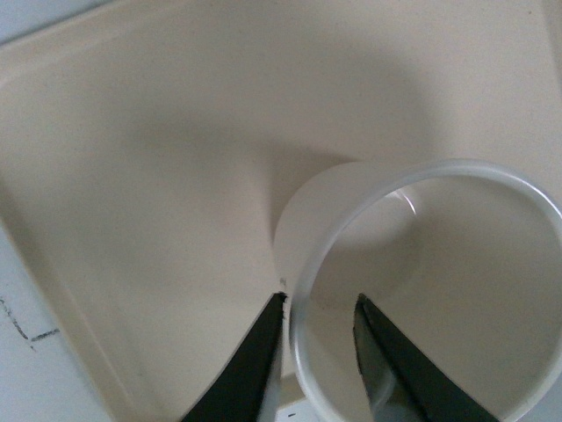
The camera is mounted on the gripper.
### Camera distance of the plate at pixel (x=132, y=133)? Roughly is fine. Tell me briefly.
It's about 0.16 m away.

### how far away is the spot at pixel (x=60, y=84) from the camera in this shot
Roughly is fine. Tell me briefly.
About 0.16 m.

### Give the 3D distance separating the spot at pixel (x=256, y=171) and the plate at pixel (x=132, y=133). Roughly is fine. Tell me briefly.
My estimate is 0.06 m.

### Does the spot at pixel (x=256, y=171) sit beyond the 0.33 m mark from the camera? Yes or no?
no

